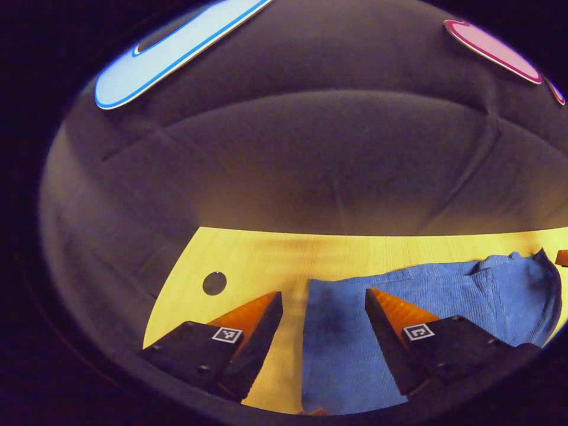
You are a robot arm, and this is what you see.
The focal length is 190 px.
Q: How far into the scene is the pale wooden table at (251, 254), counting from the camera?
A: 36.8 centimeters
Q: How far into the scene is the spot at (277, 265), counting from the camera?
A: 33.7 centimeters
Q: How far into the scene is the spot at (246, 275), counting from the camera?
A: 33.8 centimeters
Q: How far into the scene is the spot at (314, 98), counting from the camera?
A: 12.2 centimeters
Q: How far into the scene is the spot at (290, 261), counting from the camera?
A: 33.6 centimeters
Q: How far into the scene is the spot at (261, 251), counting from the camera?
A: 36.7 centimeters
